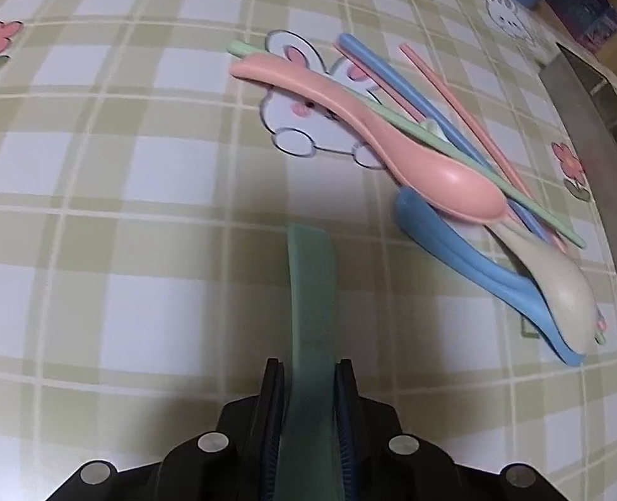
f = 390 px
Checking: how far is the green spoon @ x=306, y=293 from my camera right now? It's 14.1 cm away.
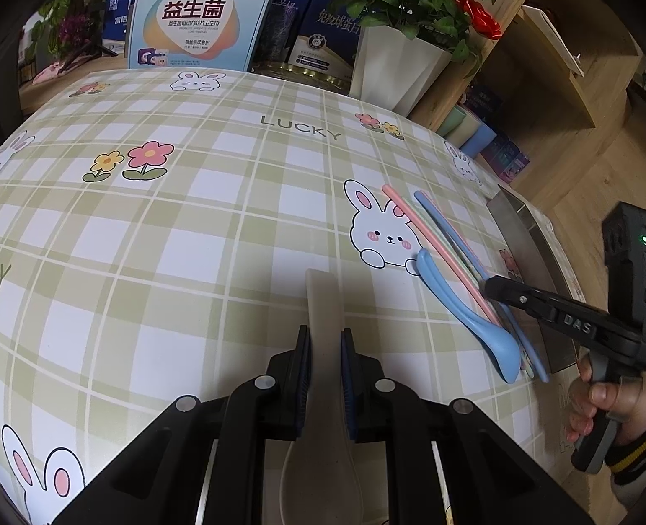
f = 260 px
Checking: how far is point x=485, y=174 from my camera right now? It's 44.7 cm away.
